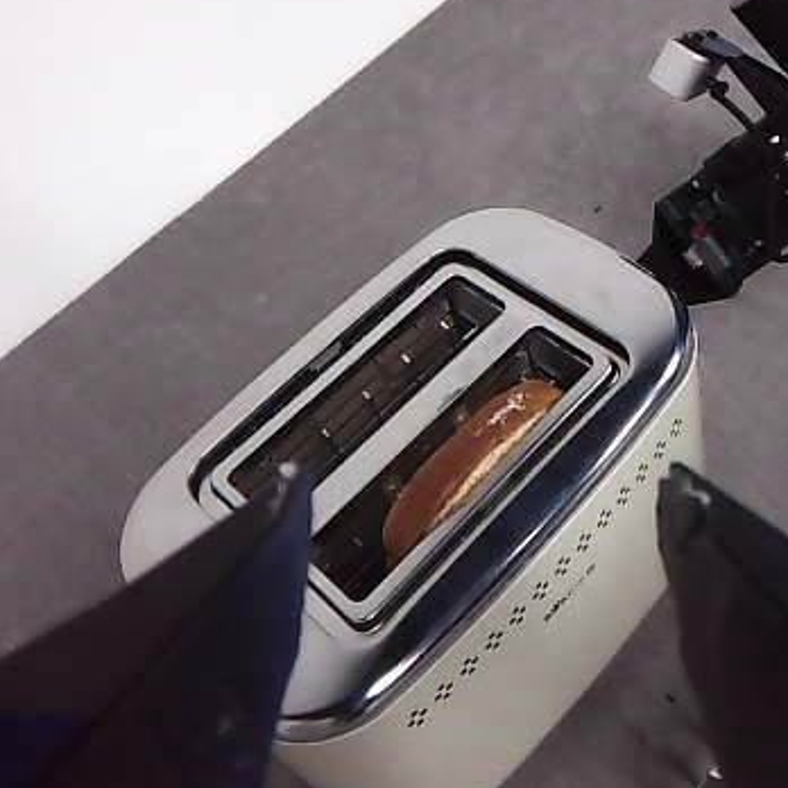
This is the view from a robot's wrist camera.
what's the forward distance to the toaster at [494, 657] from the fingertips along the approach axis 228 mm.
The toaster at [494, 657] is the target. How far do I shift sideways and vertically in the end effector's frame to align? 2 mm right, then 209 mm down.
